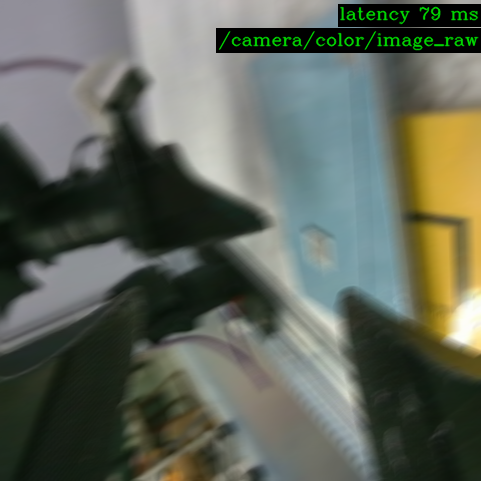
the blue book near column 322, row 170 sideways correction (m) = right: 0.055
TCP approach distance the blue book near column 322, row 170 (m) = 0.127
